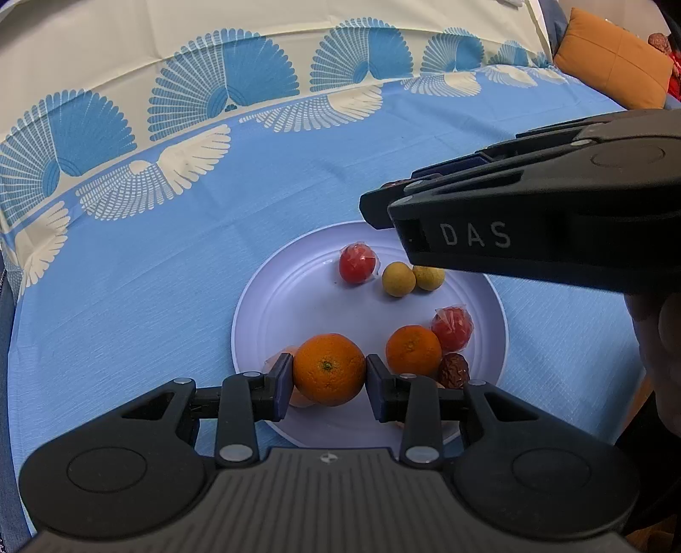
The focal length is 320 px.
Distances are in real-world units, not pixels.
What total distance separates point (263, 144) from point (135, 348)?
33.2 centimetres

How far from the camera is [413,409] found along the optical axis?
80 mm

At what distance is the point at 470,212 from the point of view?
6.3 cm

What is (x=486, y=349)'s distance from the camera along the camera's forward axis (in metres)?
0.208

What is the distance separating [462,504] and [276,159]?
1.402 feet

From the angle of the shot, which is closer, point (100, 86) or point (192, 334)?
point (192, 334)

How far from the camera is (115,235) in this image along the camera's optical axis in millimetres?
345

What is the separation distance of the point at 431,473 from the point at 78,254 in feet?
1.543

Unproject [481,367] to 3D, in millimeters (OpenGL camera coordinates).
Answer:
(106, -59, -202)

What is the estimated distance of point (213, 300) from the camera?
0.274 metres

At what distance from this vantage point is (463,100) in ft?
1.716

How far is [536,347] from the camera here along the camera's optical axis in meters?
0.214

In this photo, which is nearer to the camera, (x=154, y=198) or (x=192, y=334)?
(x=192, y=334)

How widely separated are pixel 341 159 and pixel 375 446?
13.40 inches

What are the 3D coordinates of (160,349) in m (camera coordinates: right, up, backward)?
(-0.150, -0.057, -0.244)

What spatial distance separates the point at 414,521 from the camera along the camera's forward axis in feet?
0.138

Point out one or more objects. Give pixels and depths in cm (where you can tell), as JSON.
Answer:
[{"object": "brown date", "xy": [454, 371], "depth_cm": 19.6}, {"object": "orange cushion", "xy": [613, 60]}, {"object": "white plate", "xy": [298, 306], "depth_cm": 25.8}, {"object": "pale wrapped fruit", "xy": [301, 398]}]

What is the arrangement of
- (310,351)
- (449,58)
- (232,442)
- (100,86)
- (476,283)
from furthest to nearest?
1. (449,58)
2. (100,86)
3. (476,283)
4. (310,351)
5. (232,442)
